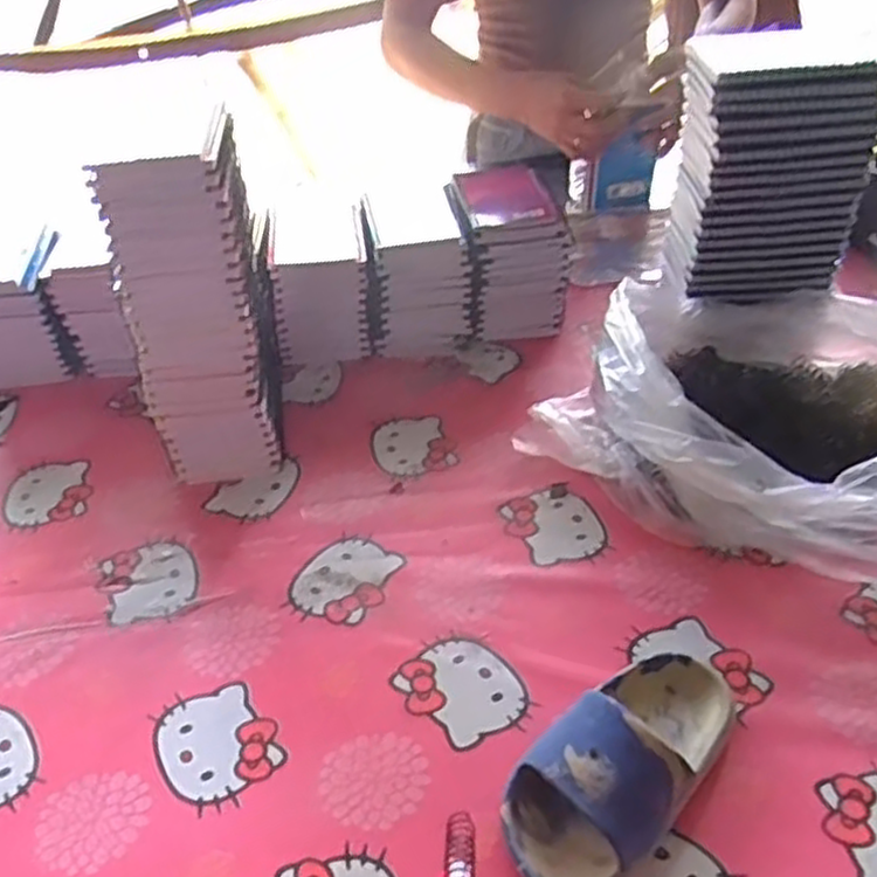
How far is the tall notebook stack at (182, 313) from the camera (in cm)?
69.5
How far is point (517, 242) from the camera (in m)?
0.83
